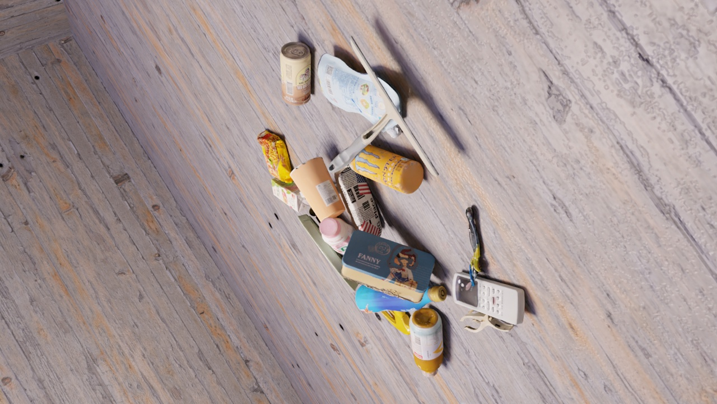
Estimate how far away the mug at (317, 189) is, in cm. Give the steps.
Endpoints: (307, 161), (335, 217)
Real span ≈ 13.2 cm
Apparent span = sqrt((335 - 307)^2 + (217 - 161)^2) = 63 px
Focal length ≈ 510 px
Distance from the camera = focal length * real span / apparent span = 510 * 13.2 / 63 = 106.9 cm
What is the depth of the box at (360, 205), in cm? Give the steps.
Endpoints: (347, 167), (376, 235)
Real span ≈ 14.9 cm
Apparent span = sqrt((376 - 347)^2 + (235 - 167)^2) = 74 px
Distance from the camera = focal length * real span / apparent span = 510 * 14.9 / 74 = 102.7 cm
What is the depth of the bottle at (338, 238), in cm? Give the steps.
Endpoints: (319, 223), (348, 242)
Real span ≈ 7.5 cm
Apparent span = sqrt((348 - 319)^2 + (242 - 223)^2) = 35 px
Distance from the camera = focal length * real span / apparent span = 510 * 7.5 / 35 = 109.3 cm
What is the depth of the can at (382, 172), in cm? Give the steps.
Endpoints: (356, 155), (422, 182)
Real span ≈ 12.5 cm
Apparent span = sqrt((422 - 356)^2 + (182 - 155)^2) = 71 px
Distance from the camera = focal length * real span / apparent span = 510 * 12.5 / 71 = 89.8 cm
